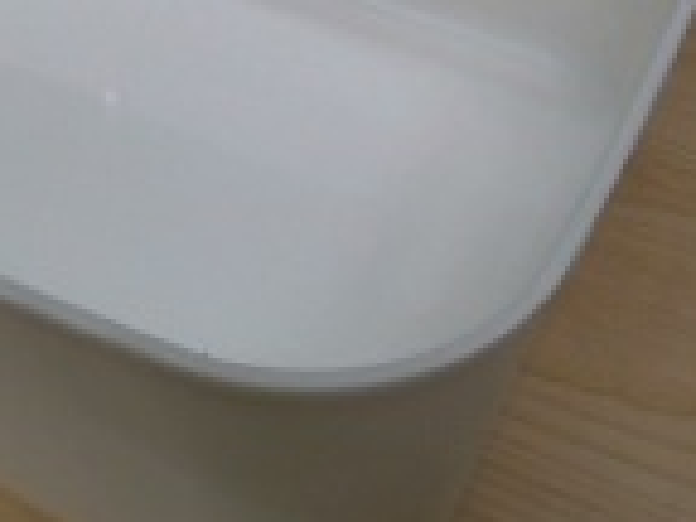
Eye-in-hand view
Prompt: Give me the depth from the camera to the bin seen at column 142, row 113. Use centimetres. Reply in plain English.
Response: The distance from the camera to the bin seen at column 142, row 113 is 27.6 centimetres.

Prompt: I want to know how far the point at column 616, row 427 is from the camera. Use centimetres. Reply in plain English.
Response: The estimated depth of the point at column 616, row 427 from the camera is 22.8 centimetres.

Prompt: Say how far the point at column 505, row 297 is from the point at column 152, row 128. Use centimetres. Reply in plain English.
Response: As the crow flies, the point at column 505, row 297 to the point at column 152, row 128 is 10.1 centimetres.

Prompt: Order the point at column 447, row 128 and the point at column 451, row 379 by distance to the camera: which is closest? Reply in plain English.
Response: Of the two, the point at column 447, row 128 and the point at column 451, row 379, the one nearest the camera is the point at column 451, row 379.

